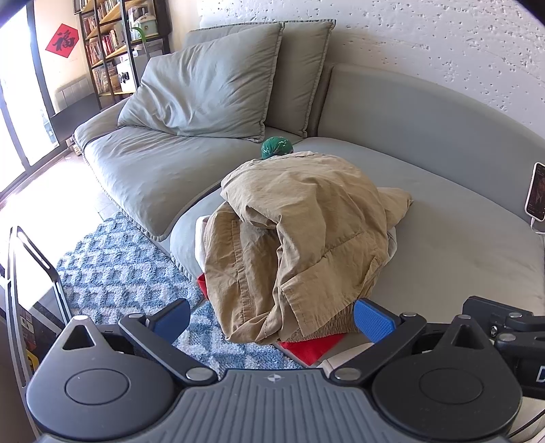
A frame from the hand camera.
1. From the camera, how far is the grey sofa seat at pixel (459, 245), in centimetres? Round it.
40
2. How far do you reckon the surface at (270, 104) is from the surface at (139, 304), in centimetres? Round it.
83
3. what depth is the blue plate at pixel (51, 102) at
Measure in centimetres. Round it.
Can't see any blue plate
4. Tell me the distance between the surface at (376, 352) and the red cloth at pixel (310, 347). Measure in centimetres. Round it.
25
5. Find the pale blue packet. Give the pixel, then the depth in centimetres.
Pale blue packet not found
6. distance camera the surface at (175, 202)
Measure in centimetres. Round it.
59
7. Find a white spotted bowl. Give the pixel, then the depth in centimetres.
White spotted bowl not found
